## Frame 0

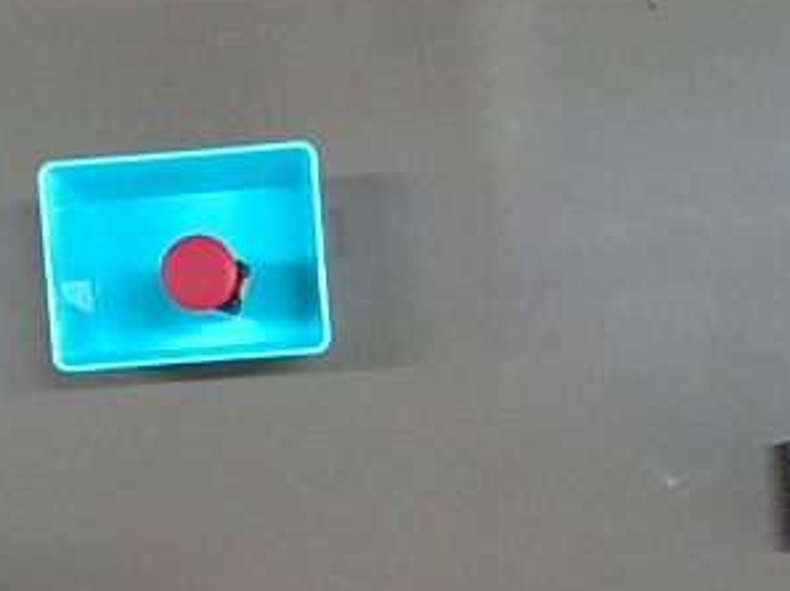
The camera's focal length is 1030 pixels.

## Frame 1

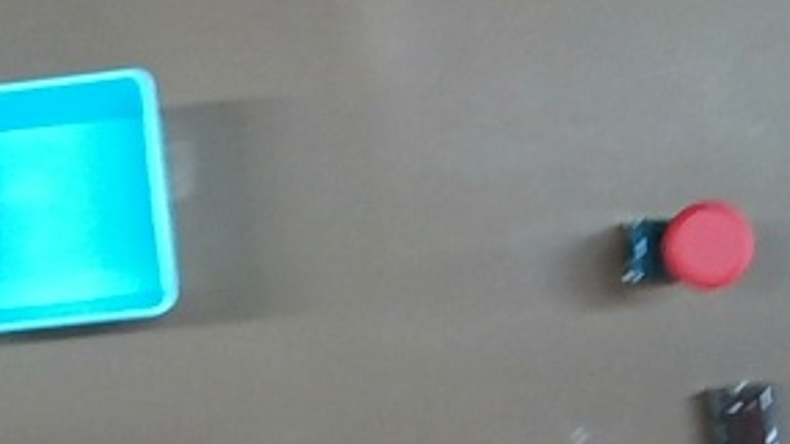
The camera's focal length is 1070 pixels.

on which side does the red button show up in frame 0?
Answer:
Left.
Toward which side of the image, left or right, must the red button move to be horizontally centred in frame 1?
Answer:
Left.
